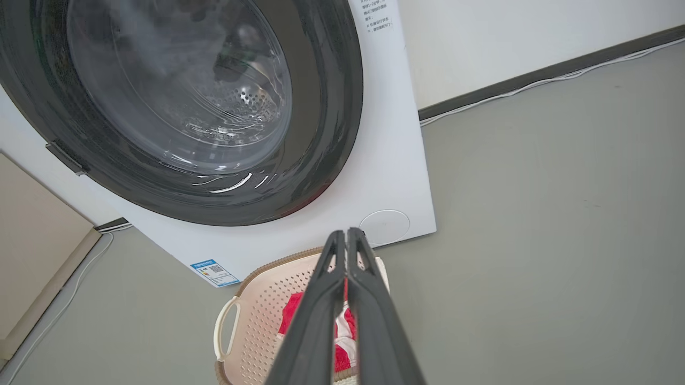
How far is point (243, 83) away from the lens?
0.38 metres

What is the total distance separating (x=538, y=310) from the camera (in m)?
0.42

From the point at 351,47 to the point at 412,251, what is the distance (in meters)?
0.44

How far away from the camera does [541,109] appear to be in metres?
0.76

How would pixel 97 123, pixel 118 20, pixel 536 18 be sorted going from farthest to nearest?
pixel 536 18
pixel 97 123
pixel 118 20

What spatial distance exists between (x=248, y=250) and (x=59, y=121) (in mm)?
388

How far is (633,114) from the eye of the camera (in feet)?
2.02

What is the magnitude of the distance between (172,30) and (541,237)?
0.70m

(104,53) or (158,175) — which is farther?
(158,175)

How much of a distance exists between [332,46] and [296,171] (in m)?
0.19

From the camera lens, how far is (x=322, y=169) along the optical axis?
41.5 cm

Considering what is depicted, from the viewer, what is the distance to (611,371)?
1.085 ft

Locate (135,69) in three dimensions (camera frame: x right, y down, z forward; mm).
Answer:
(-293, -177, 359)

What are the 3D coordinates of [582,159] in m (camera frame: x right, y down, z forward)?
(0.557, -0.082, 0.591)

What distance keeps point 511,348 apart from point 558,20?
34.51 inches

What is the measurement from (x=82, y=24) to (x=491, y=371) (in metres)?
0.73

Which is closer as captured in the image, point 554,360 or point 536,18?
point 554,360

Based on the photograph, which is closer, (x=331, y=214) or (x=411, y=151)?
(x=411, y=151)

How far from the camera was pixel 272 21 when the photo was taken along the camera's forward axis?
0.28 m

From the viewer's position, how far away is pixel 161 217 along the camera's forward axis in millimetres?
515

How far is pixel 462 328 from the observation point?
1.456 feet

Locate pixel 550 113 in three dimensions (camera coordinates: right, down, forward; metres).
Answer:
(0.597, -0.234, 0.735)

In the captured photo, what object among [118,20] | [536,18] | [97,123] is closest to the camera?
[118,20]
